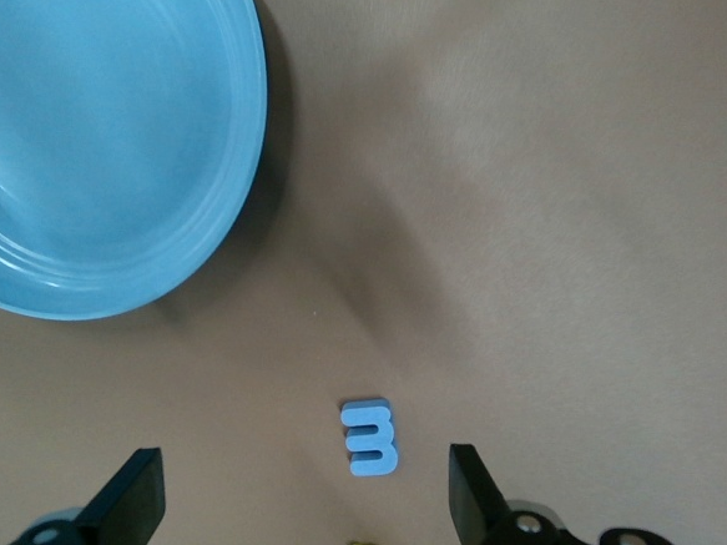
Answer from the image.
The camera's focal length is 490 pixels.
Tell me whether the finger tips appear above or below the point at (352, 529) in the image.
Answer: above
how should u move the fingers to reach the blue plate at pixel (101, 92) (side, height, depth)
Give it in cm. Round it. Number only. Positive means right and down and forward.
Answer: [-10, -14, 6]
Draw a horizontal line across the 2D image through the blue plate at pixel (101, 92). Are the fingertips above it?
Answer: no
